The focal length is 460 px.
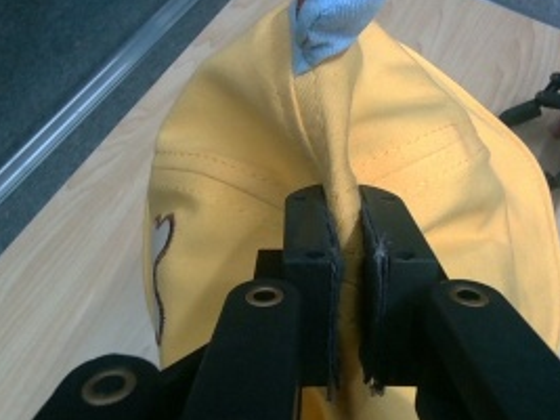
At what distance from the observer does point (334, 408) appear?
93 mm

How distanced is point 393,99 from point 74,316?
42.7 cm

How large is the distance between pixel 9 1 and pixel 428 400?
73.82 inches

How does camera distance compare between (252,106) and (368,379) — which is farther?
(252,106)

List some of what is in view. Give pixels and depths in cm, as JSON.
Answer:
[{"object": "hat", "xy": [273, 148], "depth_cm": 13.1}]

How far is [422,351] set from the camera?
0.257ft

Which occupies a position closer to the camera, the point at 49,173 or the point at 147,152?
the point at 147,152

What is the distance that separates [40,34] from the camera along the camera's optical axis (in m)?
1.462

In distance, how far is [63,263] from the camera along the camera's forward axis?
48.6 centimetres

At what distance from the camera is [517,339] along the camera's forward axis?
0.063 meters

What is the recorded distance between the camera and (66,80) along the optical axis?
4.526 feet

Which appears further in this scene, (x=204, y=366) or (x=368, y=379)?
(x=368, y=379)

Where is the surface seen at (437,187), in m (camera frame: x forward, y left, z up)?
(0.132, -0.046, 0.006)

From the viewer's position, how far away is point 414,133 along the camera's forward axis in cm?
13.5

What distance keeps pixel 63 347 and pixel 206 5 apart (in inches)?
50.16

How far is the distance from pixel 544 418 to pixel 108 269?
0.478 metres

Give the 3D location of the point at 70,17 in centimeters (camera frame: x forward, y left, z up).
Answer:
(148.1, 67.1, 61.6)

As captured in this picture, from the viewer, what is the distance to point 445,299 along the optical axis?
0.073 meters
